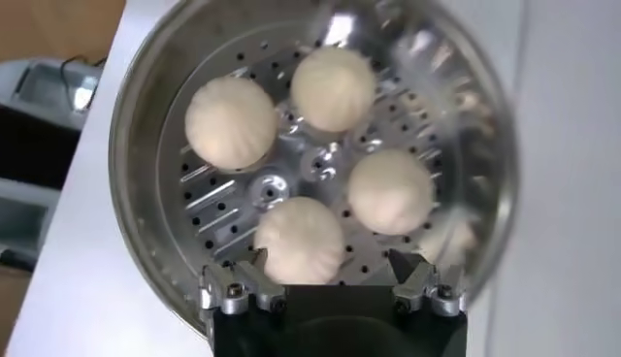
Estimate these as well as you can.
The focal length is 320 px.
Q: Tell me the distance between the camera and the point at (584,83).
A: It's 0.514 m away.
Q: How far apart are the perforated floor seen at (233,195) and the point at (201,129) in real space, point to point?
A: Just about 0.066 m.
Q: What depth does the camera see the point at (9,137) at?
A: It's roughly 0.696 m from the lens.
